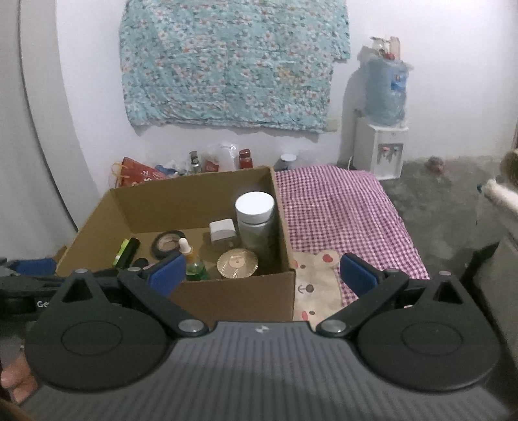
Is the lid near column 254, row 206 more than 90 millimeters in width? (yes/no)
No
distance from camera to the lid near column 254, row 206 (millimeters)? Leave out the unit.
296
